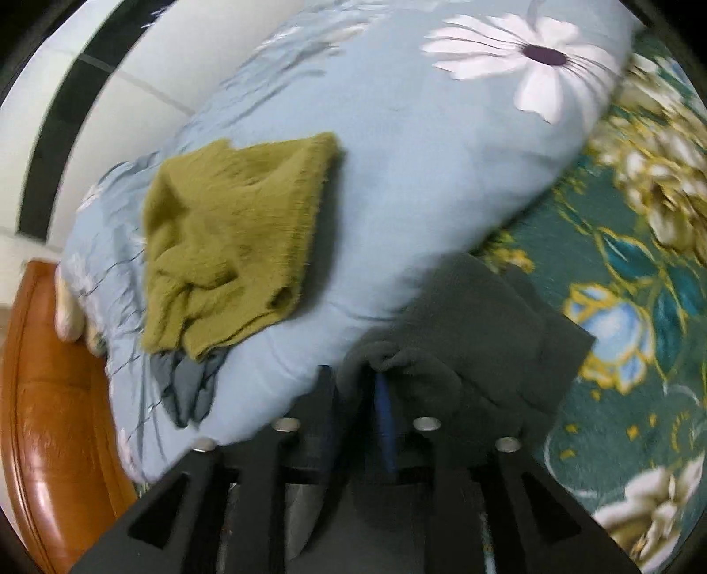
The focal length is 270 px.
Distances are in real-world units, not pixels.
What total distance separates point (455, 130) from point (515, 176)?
53 millimetres

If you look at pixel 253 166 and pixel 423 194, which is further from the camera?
pixel 253 166

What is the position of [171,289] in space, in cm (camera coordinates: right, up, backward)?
(-20.2, 1.4, -25.5)

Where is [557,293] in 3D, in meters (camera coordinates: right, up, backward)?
(0.139, 0.006, -0.145)

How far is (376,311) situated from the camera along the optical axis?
0.181 metres

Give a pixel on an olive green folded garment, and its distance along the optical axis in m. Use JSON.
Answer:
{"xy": [230, 247], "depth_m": 0.175}

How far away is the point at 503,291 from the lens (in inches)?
5.40

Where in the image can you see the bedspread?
(641,309)

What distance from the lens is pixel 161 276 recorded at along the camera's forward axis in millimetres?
269

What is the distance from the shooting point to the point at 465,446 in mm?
64

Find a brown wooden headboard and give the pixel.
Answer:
(48, 397)

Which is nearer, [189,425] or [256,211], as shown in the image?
[256,211]

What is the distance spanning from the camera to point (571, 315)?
0.137 m

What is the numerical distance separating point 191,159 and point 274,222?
0.474 feet

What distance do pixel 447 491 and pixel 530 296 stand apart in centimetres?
14.2

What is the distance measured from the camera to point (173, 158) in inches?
8.53

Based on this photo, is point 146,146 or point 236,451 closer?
point 236,451

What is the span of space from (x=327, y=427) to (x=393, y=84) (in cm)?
27.5

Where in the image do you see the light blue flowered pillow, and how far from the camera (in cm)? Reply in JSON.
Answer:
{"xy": [420, 154], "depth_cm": 16.7}

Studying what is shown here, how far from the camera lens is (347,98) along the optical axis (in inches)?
9.11

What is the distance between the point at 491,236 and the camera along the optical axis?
17.7 centimetres
